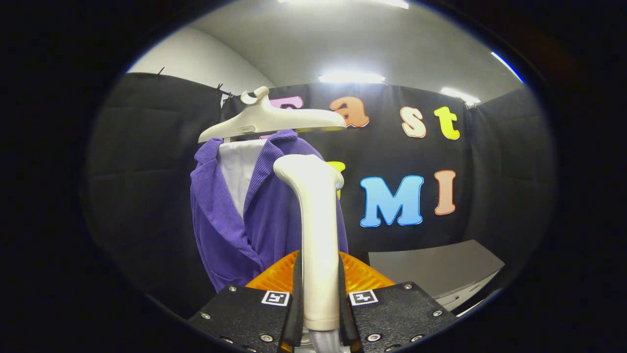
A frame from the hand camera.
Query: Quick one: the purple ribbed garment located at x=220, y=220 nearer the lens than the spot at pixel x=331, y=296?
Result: No.
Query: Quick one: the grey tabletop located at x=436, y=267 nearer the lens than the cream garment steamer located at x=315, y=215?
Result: No.
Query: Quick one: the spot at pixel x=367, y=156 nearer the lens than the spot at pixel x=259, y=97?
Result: No.
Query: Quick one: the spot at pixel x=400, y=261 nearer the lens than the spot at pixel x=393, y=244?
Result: Yes.
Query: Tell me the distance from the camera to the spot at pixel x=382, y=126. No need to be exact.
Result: 774mm.
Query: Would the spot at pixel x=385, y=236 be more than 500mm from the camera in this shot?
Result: Yes.
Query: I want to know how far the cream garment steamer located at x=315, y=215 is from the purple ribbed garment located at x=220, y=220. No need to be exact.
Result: 238mm.
